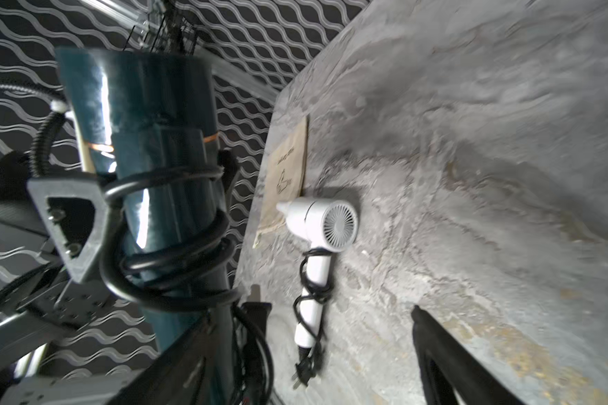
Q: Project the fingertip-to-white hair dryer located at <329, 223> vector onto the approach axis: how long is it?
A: Estimated 20.6 cm.
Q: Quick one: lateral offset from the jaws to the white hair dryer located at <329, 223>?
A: From here, 1.5 cm to the right.
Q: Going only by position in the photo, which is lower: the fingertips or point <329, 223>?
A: The fingertips are lower in the photo.
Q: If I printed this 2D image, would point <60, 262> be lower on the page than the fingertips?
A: No.
